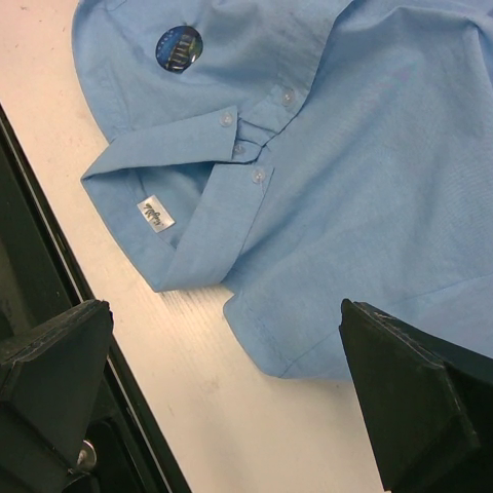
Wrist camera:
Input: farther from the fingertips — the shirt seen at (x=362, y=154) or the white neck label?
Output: the white neck label
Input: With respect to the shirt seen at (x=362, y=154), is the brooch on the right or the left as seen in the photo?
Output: left
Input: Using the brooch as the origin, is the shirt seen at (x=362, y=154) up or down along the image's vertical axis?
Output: down
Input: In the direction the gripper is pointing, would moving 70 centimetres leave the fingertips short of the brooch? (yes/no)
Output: no
